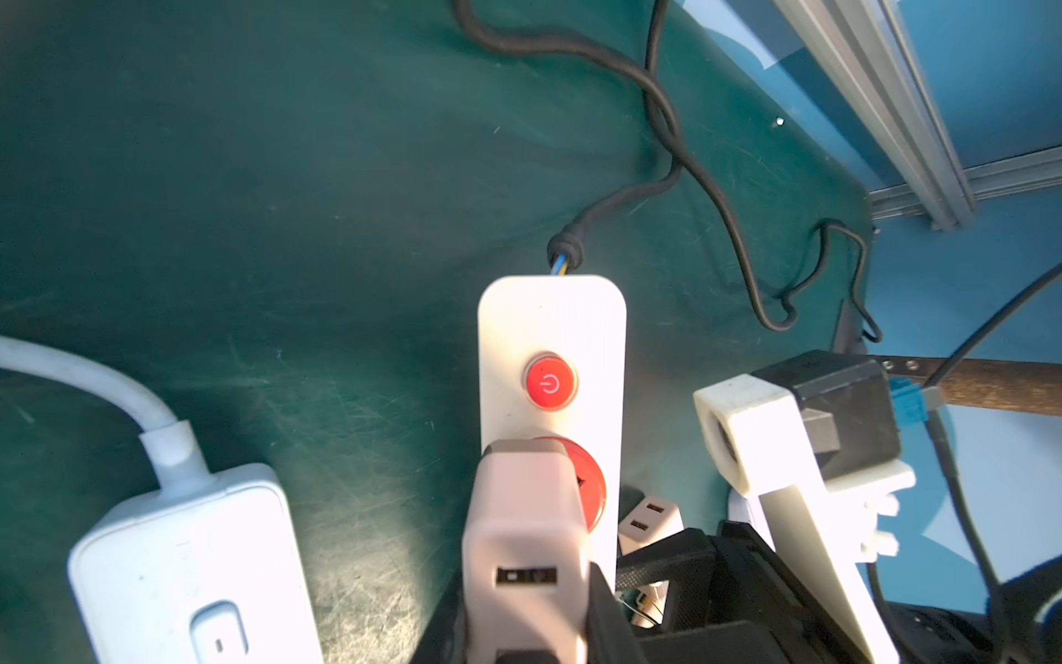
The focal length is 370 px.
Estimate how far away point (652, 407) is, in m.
0.26
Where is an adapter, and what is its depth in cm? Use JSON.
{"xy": [526, 540], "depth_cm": 6.7}
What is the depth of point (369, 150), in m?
0.14
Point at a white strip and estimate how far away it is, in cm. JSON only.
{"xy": [189, 574], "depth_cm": 9.8}
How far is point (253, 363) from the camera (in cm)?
12.5
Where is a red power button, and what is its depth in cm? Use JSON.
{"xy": [548, 383], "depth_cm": 10.4}
